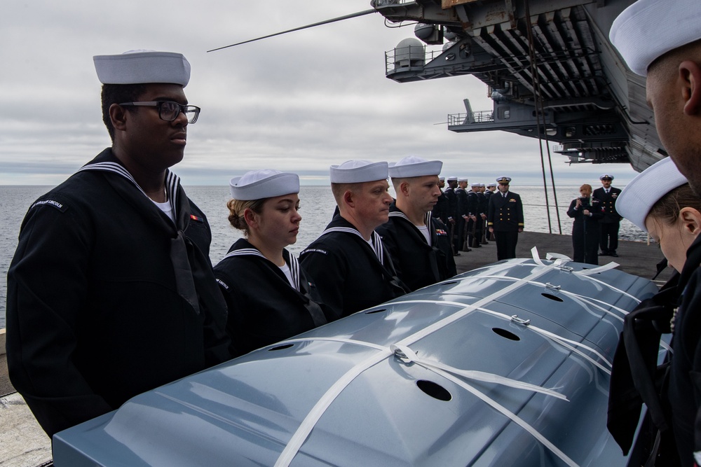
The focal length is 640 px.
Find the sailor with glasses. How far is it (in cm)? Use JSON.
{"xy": [116, 260], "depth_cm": 175.5}
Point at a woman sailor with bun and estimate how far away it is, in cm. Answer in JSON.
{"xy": [265, 264], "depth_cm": 238.9}
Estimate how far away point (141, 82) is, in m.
1.88
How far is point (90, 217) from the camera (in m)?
1.73
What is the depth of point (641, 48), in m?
1.19
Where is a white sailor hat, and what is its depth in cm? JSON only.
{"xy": [142, 68], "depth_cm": 187.7}
